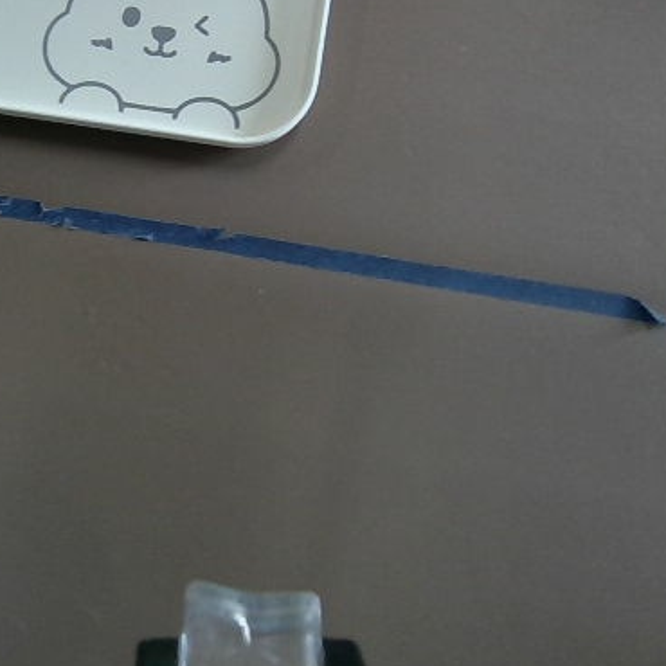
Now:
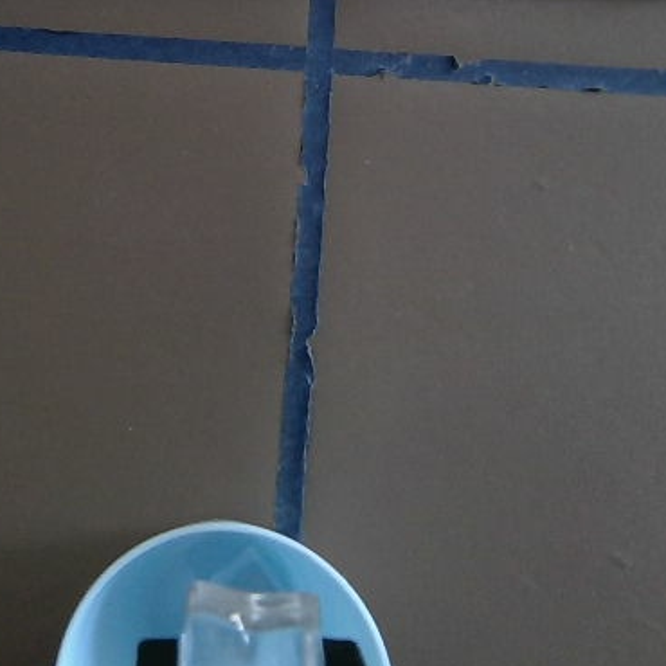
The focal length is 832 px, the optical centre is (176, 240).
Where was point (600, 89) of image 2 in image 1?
[148, 238]
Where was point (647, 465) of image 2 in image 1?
[124, 540]
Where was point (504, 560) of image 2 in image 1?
[4, 603]
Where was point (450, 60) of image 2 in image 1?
[38, 205]
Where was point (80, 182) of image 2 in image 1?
out of view
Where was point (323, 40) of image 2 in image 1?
out of view
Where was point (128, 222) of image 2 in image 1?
out of view
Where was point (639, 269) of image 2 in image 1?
[149, 385]
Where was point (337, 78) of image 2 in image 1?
out of view
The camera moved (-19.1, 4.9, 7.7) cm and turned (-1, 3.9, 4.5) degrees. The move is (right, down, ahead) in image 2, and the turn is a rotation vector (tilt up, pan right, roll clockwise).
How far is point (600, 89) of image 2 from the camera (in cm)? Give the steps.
Same point in image 1: (148, 238)
Lens distortion: small
Corrected for the turn = (148, 238) rotated by (1, -3.9, -4.5) degrees = (90, 228)
Shift in x = 90 - 600 = -510 px
Pixels from centre = 90 - 176 = -86 px
Depth = (focal length × move right - pixels from centre × move ahead) / shift = (832 × (-19.1) - (-86) × 7.7) / (-510) = (-15891.2 - (-662.2)) / (-510) = -15229 / (-510) = 29.9 cm
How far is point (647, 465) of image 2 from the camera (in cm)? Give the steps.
Same point in image 1: (124, 540)
Lens distortion: small
Corrected for the turn = (124, 540) rotated by (1, -3.9, -4.5) degrees = (91, 531)
Shift in x = 91 - 647 = -556 px
Pixels from centre = 91 - 176 = -85 px
Depth = (focal length × move right - pixels from centre × move ahead) / shift = (832 × (-19.1) - (-85) × 7.7) / (-556) = (-15891.2 - (-654.5)) / (-556) = -15236.7 / (-556) = 27.4 cm
